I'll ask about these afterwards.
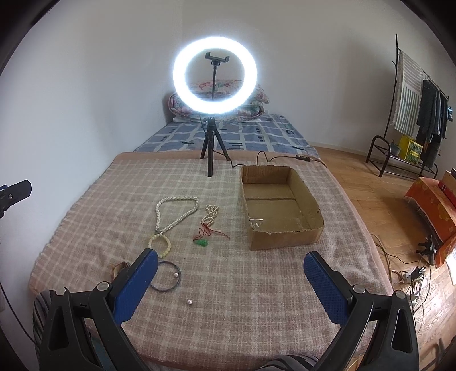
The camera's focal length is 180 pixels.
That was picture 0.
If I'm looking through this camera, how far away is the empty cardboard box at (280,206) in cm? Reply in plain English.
The empty cardboard box at (280,206) sits about 47.4 centimeters away.

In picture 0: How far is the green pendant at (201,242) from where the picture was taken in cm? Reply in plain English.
Around 38.0 centimeters.

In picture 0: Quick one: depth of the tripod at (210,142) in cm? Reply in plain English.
That's 58.2 centimeters.

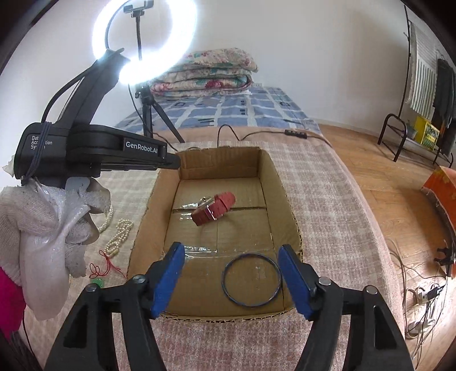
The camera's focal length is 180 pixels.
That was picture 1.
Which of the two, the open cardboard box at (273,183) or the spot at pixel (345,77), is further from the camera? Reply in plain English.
The farther one is the spot at pixel (345,77).

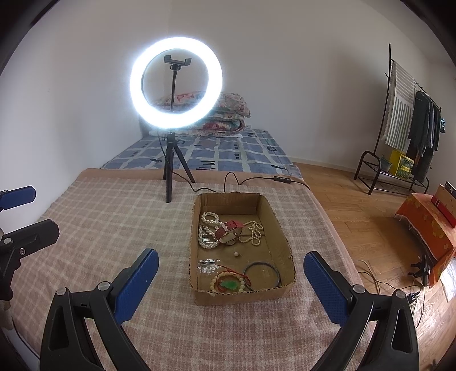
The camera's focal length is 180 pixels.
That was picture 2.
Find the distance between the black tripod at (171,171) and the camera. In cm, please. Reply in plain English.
Maybe 49.9 centimeters.

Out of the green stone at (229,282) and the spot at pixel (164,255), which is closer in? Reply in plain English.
The green stone at (229,282) is nearer.

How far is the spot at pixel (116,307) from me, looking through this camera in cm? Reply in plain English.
5.3 centimeters or so.

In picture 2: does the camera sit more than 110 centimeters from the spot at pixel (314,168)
yes

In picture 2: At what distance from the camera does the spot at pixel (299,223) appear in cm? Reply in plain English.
I'd say 45.0 centimeters.

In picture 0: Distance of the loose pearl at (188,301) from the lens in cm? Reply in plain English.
The depth is 27.1 centimeters.

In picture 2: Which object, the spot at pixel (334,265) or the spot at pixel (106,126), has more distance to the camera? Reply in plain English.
Farther: the spot at pixel (106,126)

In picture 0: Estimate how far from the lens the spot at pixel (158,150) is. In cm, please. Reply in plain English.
Its depth is about 81.9 centimeters.

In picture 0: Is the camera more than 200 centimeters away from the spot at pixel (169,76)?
no

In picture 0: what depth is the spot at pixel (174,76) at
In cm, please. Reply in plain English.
43.4 centimeters.

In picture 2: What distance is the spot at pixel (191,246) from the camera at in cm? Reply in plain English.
Maybe 30.0 centimeters.

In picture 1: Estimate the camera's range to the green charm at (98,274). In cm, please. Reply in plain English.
Looks like 19.5 centimeters.

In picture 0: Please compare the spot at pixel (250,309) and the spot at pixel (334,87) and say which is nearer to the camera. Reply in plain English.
The spot at pixel (250,309), it seems.

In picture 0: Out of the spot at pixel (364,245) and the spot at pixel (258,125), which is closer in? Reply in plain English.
It looks like the spot at pixel (364,245) is nearer.

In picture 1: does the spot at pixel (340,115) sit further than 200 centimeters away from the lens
no

